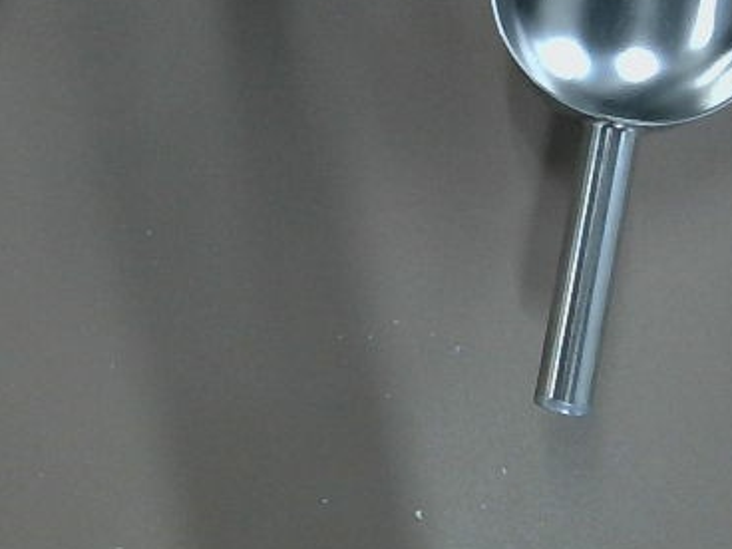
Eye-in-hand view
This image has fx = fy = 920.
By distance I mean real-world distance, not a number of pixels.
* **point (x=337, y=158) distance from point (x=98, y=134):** 9.3 cm
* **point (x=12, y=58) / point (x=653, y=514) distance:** 29.9 cm
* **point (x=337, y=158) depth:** 34.6 cm
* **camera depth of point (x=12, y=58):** 35.7 cm
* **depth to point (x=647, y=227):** 33.5 cm
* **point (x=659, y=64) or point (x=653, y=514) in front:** point (x=659, y=64)
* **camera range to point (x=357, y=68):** 34.1 cm
